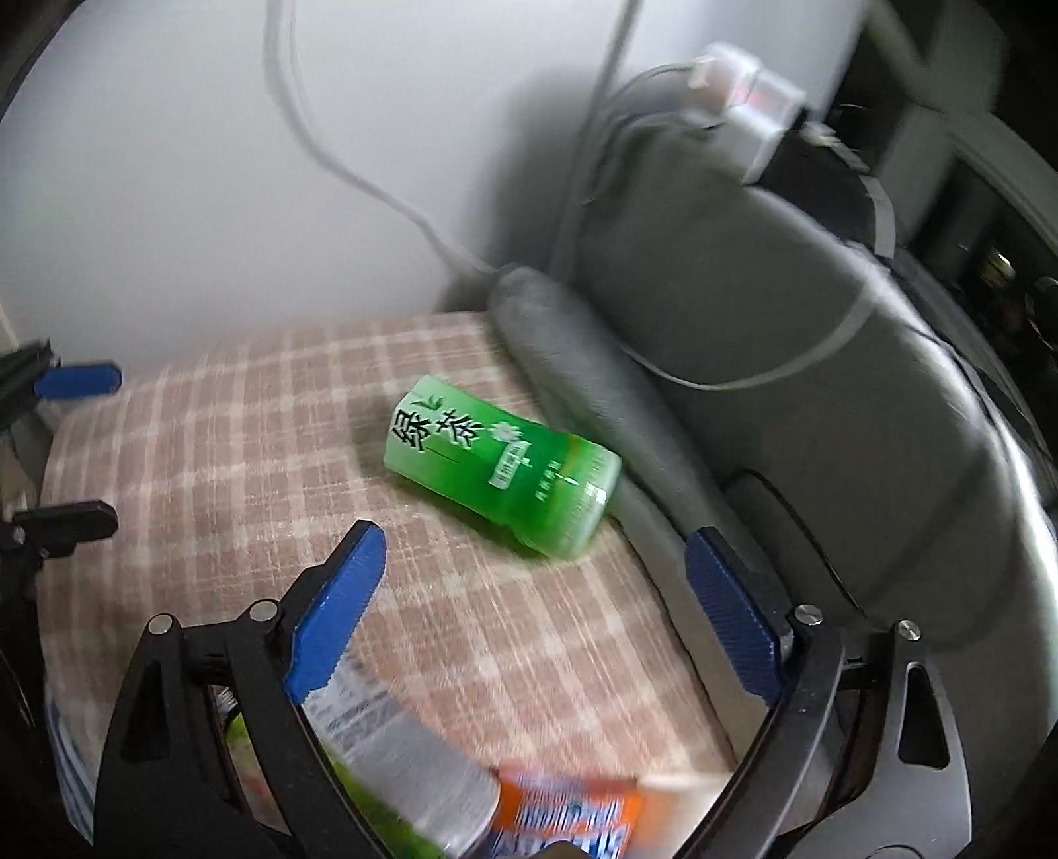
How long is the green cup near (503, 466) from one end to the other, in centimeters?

11.5

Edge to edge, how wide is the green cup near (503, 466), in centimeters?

5.3

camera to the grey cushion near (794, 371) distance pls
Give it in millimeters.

174

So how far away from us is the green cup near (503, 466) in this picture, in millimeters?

194

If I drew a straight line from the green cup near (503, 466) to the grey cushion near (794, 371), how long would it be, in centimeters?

15.5

